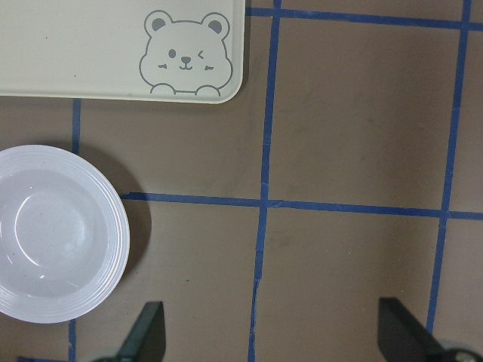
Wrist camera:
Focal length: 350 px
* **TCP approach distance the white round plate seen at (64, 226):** 29 centimetres
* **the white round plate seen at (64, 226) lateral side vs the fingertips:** Left
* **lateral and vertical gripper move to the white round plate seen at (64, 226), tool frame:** 24 centimetres to the left, then 3 centimetres down
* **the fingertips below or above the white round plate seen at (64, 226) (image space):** Below
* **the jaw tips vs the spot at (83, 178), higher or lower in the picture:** Lower
